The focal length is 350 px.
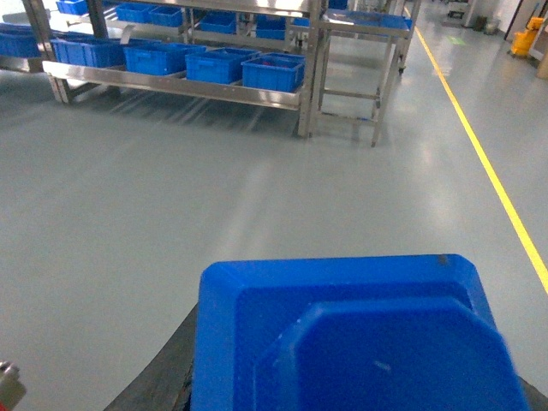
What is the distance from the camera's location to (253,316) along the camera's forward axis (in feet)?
0.212

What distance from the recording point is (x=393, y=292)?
62mm

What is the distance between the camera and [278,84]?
2.244 m

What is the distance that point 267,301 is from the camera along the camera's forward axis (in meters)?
0.065

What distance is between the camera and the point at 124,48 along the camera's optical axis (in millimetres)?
2379

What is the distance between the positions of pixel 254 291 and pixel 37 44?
3.236 m

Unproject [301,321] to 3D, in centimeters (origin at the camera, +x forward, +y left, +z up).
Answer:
(5.2, -0.3, -1.6)

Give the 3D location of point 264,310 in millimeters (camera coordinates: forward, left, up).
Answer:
(65, 3, -18)

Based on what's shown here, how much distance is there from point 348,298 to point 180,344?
3.6cm

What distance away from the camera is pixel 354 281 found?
6.4 centimetres

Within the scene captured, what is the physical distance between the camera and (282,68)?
2.183 metres

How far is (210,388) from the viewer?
6.1cm

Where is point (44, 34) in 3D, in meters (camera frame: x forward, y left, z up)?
(2.431, 1.675, 1.274)

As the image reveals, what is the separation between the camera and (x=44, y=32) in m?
2.425
